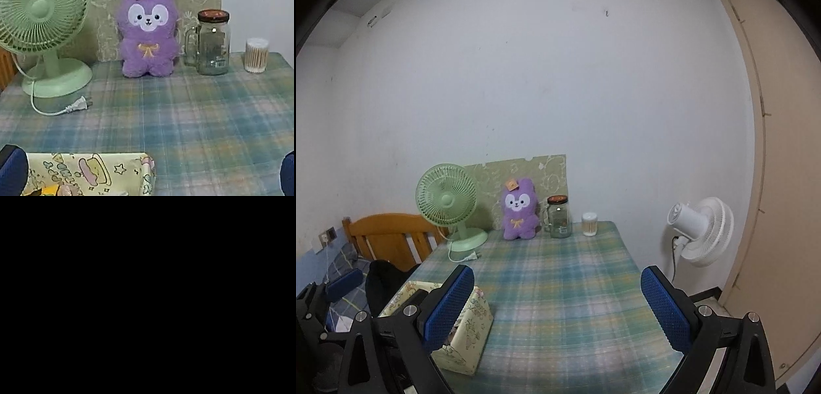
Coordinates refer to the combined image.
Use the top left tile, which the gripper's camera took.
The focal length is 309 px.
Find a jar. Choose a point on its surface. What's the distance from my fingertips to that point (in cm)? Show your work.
Where the fingertips would meet: pixel (151, 140), depth ≈ 13.1 cm
Jar: pixel (213, 41), depth ≈ 68.5 cm
Ahead = object depth - fingertip depth = 68.5 - 13.1 = 55.4 cm
Right of the fingertips ≈ 13.8 cm
Down from the fingertips ≈ -7.9 cm
Straight-line distance = √(ahead² + right² + down²) = √(55.4² + 13.8² + (-7.9)²) = 57.6 cm
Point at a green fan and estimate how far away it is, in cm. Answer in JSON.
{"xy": [36, 11], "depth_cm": 53.2}
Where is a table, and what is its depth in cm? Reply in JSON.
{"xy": [224, 135], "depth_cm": 50.8}
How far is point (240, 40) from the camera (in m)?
0.81
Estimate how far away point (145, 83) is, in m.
0.69
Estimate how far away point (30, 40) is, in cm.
56.2
